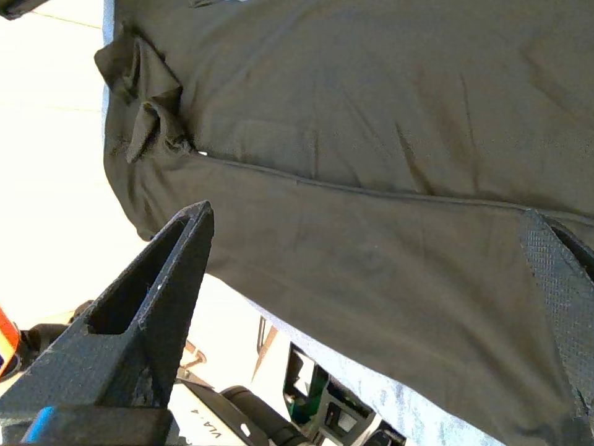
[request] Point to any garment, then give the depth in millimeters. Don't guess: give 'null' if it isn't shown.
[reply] (400, 93), 289 mm
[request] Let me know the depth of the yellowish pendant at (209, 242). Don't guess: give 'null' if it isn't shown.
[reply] null
